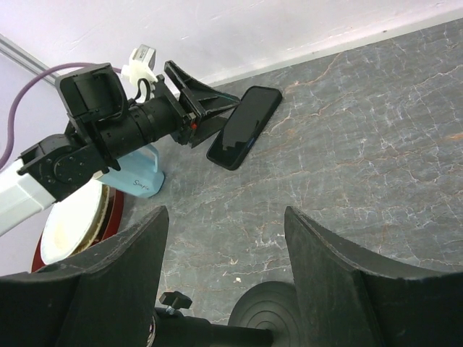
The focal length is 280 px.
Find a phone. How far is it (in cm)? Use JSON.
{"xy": [234, 142], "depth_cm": 45.6}
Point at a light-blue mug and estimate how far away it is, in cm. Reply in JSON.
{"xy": [140, 177], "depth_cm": 48.7}
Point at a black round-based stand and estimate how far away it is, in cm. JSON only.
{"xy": [269, 306], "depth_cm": 29.4}
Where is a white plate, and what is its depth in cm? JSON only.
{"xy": [71, 218], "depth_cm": 60.1}
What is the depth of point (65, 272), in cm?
6.9
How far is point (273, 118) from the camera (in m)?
0.442
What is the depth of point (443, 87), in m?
0.308
